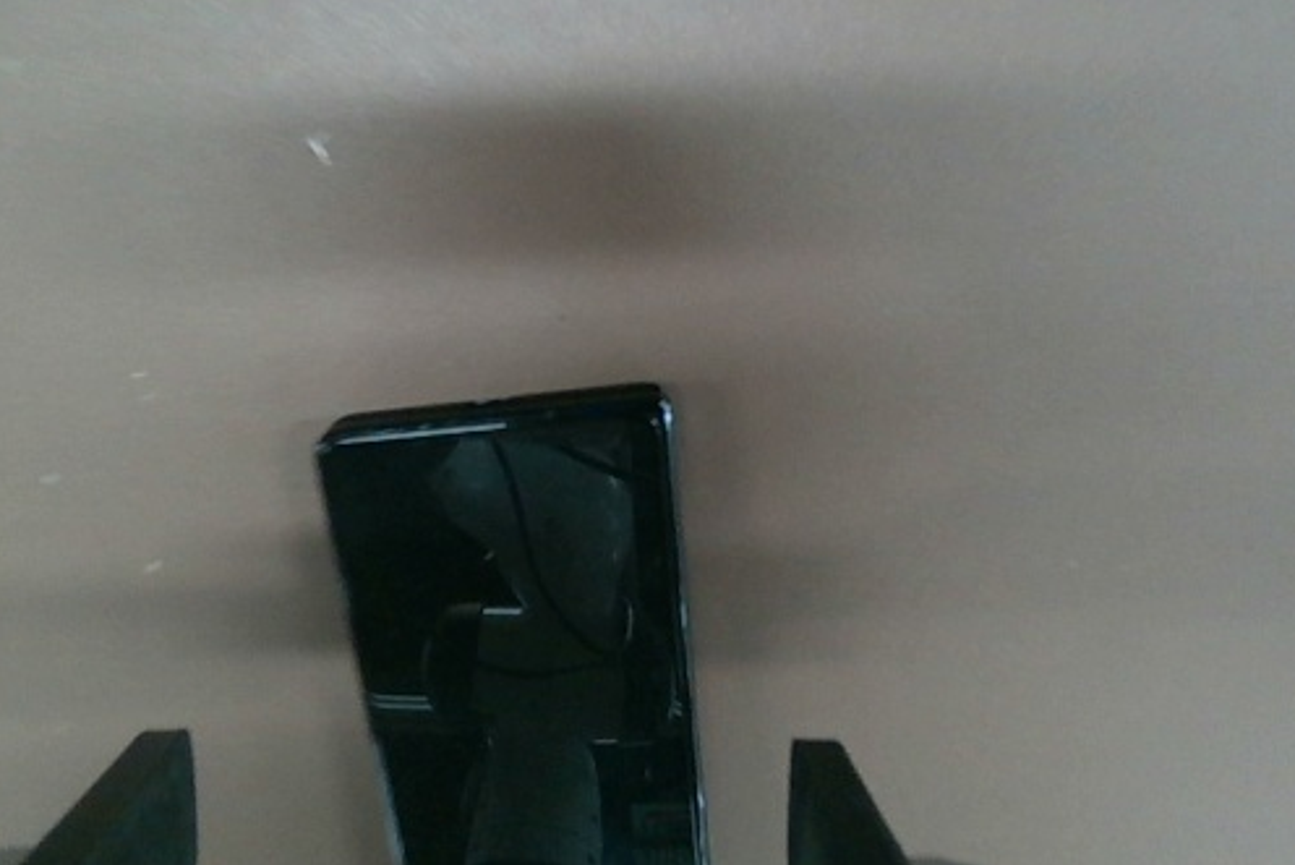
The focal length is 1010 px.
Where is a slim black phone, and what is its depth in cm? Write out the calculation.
Pixel: (505, 531)
Edge pixels: (368, 723), (691, 697)
Size in pixels = √((691 - 368)² + (723 - 697)²) = 324 px
Actual size ≈ 7.0 cm
Distance from the camera = focal length × actual size / size in pixels = 1010 × 7.0 / 324 = 21.8 cm
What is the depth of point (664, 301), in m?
0.20
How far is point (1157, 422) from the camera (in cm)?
20.9
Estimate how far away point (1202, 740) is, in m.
0.23
